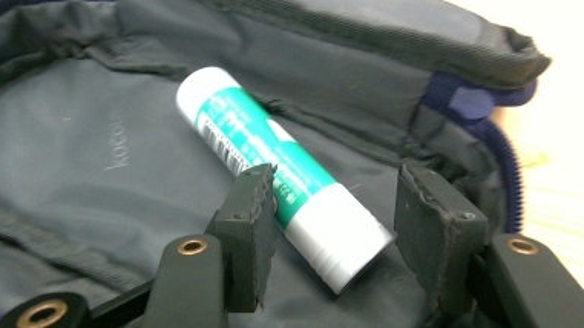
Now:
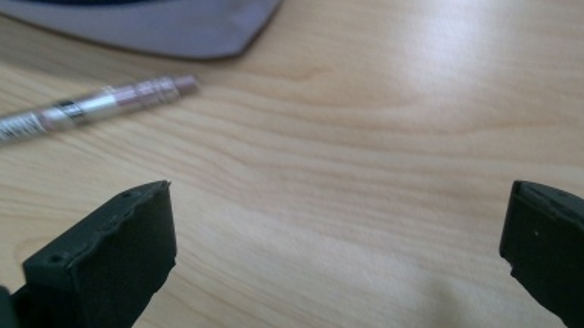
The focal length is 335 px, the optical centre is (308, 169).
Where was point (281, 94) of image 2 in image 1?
out of view
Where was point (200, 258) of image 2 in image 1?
out of view
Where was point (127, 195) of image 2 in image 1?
on the gripper
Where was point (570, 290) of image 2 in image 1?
on the gripper
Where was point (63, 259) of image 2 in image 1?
on the gripper
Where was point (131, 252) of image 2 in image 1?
on the gripper
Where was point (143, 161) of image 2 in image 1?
out of view
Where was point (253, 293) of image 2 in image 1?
out of view
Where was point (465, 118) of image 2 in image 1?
out of view
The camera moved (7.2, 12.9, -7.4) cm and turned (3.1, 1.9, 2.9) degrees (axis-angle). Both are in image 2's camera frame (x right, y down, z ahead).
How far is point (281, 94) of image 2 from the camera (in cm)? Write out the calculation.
Match in image 1: out of view, so can't triangulate
Depth ≈ 16.4 cm
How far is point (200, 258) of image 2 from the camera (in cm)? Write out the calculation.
Match in image 1: out of view, so can't triangulate
Depth ≈ 12.1 cm
